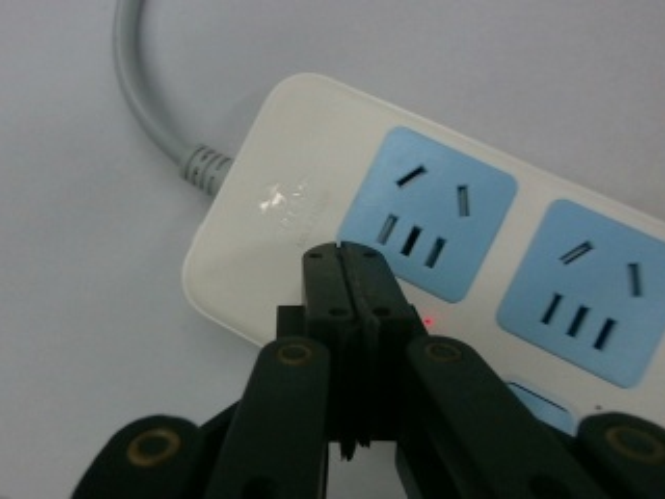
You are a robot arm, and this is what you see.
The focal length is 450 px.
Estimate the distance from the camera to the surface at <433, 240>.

roughly 11.7 cm

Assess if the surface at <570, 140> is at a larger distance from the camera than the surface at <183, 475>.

yes

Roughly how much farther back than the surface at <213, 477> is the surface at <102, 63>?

roughly 10.8 cm

